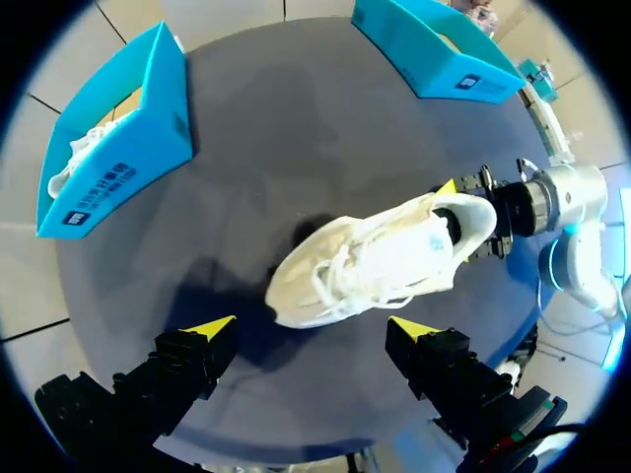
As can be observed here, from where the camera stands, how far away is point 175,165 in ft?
0.83

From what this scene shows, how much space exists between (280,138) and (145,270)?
0.979 ft

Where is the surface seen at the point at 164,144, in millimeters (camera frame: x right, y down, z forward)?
(-193, -125, 196)

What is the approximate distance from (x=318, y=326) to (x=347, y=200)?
177 millimetres

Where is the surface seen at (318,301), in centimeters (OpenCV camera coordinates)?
(0.5, 5.8, 19.5)

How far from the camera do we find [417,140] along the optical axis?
28.7 centimetres

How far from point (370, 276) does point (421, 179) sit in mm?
202

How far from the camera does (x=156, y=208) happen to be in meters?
0.26

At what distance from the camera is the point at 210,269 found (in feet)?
0.86

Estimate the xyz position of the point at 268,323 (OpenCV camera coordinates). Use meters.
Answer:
(-0.062, 0.113, 0.266)

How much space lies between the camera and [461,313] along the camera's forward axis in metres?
0.29

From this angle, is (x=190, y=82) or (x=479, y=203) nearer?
(x=479, y=203)

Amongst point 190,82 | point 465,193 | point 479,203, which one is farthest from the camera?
point 190,82

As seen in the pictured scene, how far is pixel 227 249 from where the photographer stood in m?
0.27

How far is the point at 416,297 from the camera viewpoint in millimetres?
280

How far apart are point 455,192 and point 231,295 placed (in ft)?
1.10

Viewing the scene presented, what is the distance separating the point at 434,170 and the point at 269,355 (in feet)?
1.26

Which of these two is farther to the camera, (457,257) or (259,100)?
(259,100)

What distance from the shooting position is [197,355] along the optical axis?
0.06 meters

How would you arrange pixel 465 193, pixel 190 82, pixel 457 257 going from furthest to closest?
pixel 190 82, pixel 465 193, pixel 457 257

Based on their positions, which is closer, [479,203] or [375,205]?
[479,203]

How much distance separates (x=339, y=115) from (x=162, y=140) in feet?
0.84

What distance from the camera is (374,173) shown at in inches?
11.03
